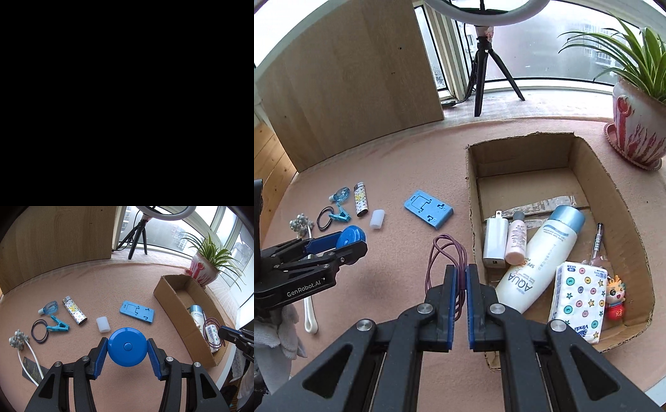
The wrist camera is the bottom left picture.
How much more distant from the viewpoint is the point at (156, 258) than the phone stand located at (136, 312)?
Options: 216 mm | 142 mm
216 mm
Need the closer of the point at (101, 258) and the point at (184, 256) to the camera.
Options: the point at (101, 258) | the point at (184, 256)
the point at (101, 258)
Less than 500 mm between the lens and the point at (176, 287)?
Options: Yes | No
Yes
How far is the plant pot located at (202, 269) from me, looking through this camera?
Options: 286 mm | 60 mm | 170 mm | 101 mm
286 mm
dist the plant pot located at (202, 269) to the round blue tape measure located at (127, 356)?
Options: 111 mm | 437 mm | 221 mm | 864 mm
437 mm
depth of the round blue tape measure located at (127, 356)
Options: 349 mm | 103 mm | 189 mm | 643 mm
103 mm
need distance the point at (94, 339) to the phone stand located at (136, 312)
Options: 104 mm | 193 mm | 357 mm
104 mm
